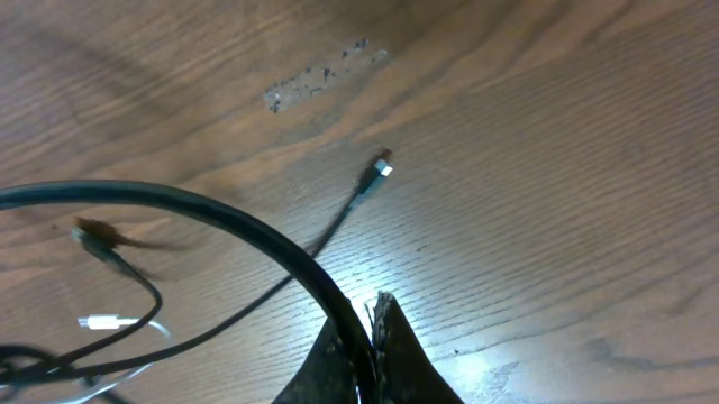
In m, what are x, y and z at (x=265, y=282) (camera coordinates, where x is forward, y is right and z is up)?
(0.257, -0.064, -0.058)

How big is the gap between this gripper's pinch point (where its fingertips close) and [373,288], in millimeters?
158

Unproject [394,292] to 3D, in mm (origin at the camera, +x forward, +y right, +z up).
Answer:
(249, 26, -63)

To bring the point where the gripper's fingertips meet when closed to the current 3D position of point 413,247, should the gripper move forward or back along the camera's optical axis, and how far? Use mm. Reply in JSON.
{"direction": "forward", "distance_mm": 147}

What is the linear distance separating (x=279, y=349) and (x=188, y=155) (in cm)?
15.3

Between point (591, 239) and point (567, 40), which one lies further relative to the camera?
point (591, 239)

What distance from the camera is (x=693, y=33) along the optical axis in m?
0.201

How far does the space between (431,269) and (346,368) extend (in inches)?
7.12

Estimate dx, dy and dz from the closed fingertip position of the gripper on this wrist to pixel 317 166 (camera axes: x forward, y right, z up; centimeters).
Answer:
(14.2, -2.5, 5.7)

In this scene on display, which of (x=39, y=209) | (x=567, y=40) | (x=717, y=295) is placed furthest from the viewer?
(x=39, y=209)

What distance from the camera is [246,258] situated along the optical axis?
10.04 inches

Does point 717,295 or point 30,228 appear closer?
point 717,295

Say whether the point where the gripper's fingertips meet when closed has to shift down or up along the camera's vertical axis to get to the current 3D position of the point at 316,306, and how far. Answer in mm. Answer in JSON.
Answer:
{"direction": "down", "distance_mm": 41}

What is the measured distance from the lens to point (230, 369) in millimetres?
275

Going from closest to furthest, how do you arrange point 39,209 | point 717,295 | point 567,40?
point 567,40 < point 717,295 < point 39,209

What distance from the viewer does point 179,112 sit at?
239 millimetres

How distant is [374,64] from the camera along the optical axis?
0.221 meters

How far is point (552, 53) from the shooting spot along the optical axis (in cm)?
21.0

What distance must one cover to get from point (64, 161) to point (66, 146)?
0.035ft

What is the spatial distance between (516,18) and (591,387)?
24.8 cm

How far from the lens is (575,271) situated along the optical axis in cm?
23.4

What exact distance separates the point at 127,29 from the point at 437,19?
195mm

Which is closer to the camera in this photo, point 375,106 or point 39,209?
point 375,106

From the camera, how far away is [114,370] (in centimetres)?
28.6

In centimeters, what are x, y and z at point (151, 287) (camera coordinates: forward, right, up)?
(26.7, -15.1, -6.5)

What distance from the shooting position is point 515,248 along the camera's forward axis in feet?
0.771

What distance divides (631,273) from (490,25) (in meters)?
0.179
